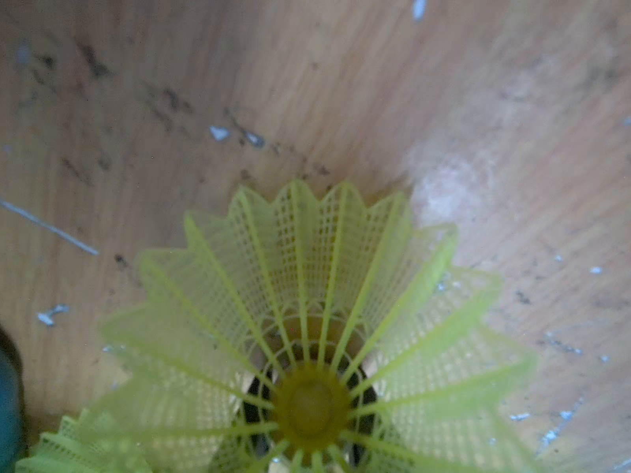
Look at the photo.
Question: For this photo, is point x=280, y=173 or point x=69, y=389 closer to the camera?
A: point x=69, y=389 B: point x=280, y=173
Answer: B

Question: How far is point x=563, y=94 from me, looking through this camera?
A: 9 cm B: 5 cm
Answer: B

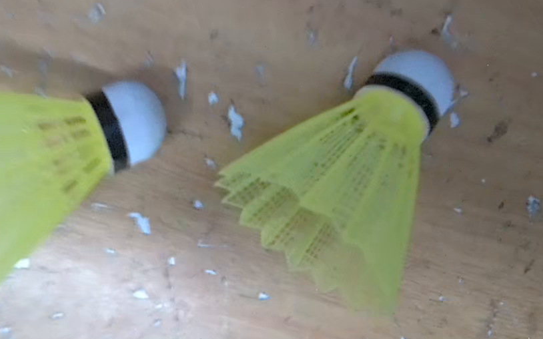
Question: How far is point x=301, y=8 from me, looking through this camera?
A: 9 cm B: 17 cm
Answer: B

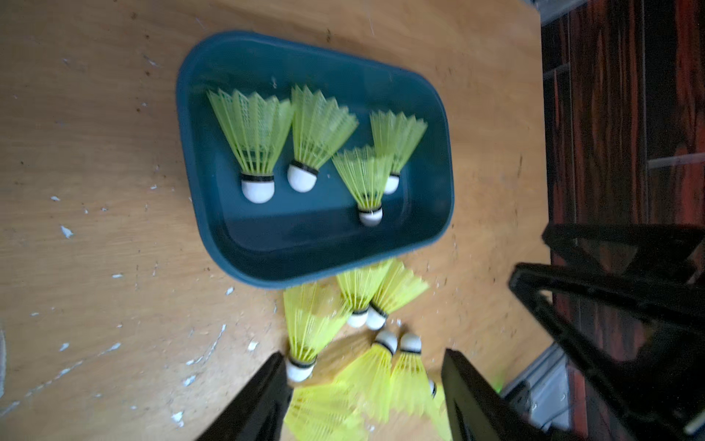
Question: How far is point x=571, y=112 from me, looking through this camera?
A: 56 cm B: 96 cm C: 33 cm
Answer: A

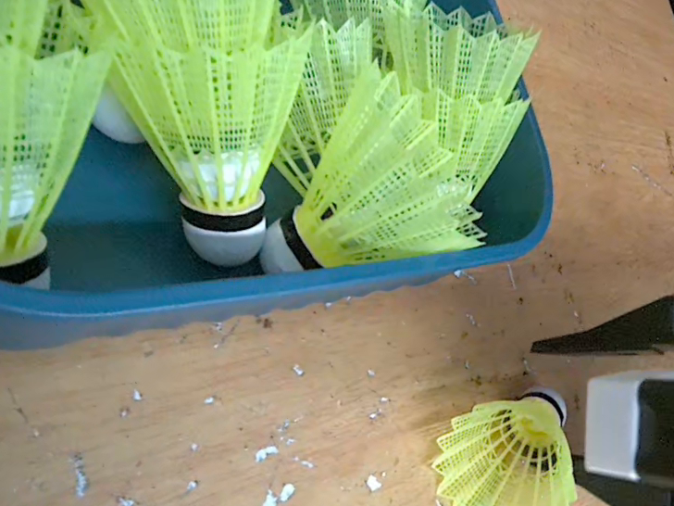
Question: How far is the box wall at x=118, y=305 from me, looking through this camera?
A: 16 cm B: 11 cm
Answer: A

